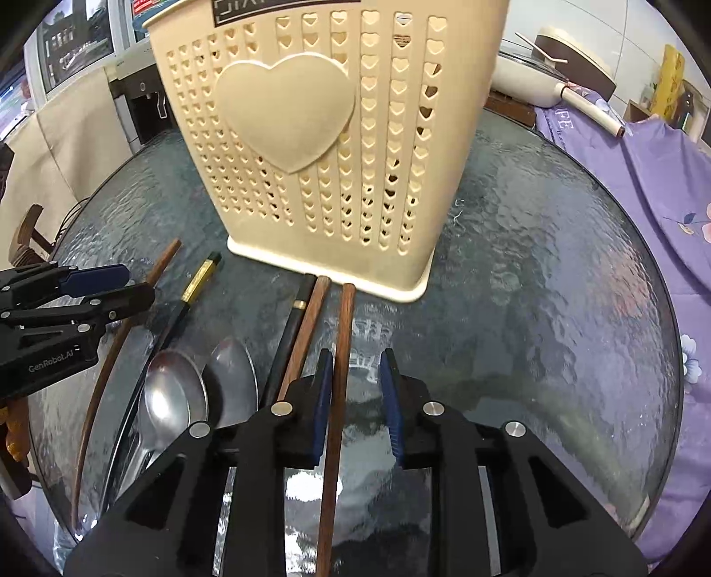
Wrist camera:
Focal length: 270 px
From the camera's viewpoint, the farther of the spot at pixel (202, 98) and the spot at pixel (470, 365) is the spot at pixel (470, 365).
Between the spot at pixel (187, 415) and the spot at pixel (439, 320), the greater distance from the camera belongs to the spot at pixel (439, 320).
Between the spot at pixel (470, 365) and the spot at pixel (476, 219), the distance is 12.1 cm.
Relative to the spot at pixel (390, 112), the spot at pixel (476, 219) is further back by 12.7 cm.
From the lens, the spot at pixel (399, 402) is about 8.1 cm away.
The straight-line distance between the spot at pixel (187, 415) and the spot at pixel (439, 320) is 13.8 cm.
